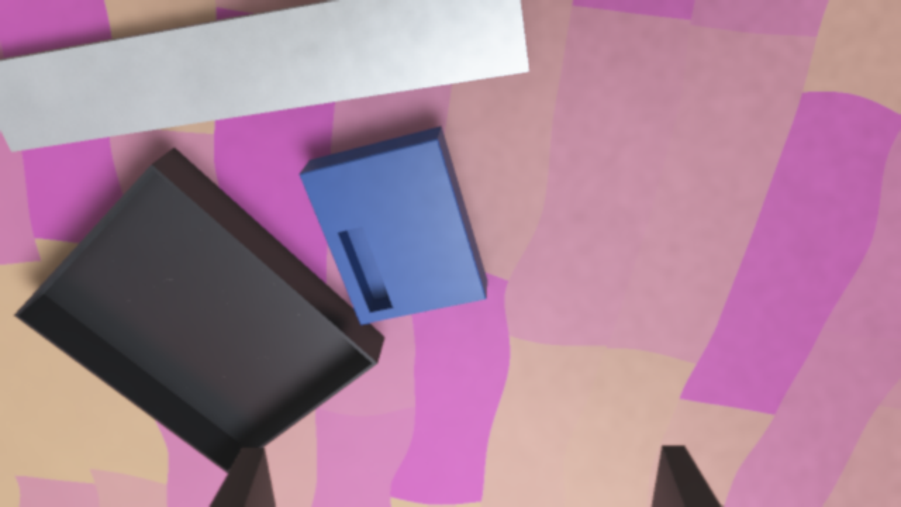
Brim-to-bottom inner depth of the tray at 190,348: 1.9 centimetres
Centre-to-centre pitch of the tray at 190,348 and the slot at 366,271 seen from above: 8.5 centimetres
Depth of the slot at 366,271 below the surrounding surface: 1.1 centimetres
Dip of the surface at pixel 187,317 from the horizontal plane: 0 degrees
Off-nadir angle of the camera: 29 degrees
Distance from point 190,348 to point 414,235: 13.3 centimetres
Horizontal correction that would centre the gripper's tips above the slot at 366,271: 5.5 centimetres
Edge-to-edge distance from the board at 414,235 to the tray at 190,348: 0.6 centimetres
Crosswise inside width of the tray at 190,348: 10.4 centimetres
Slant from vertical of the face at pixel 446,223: 90 degrees
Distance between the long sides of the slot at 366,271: 1.1 centimetres
